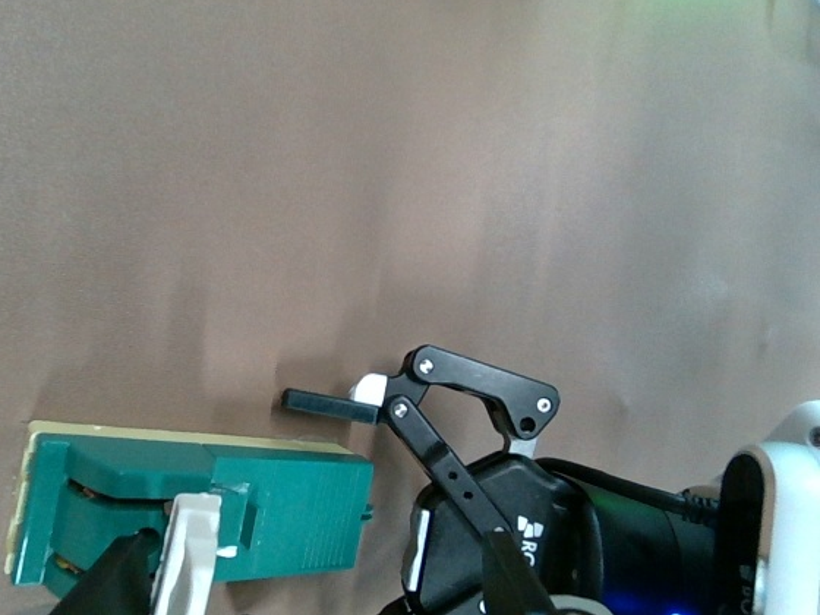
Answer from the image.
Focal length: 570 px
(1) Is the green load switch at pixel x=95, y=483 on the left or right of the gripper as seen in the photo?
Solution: left
